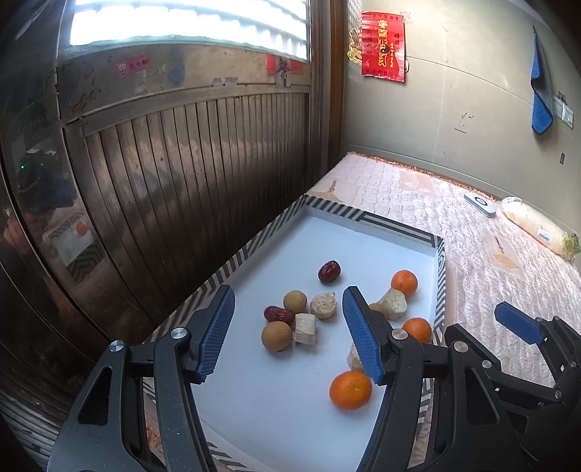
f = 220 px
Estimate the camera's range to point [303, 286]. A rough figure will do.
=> About 25cm.
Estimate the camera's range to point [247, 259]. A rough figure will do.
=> About 25cm.
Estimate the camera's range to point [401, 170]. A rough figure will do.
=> About 55cm.
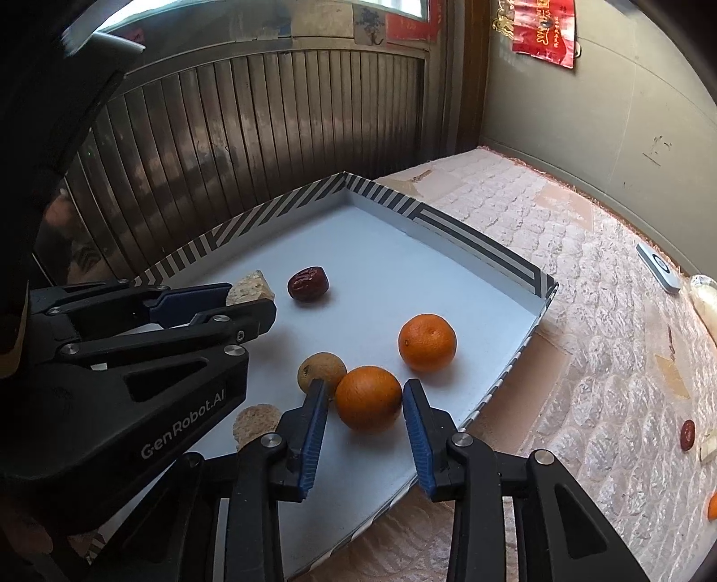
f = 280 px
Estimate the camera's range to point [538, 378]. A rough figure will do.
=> About 15cm.
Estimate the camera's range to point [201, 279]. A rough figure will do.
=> About 21cm.
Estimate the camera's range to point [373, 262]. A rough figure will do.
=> About 21cm.
